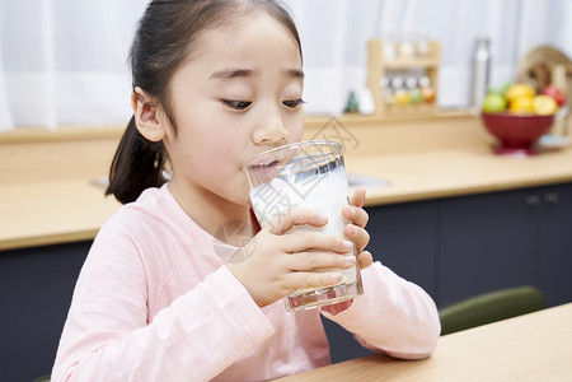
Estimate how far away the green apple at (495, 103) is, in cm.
258.8
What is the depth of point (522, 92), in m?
2.59
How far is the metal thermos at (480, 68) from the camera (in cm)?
285.9
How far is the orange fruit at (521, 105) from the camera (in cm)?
255.5
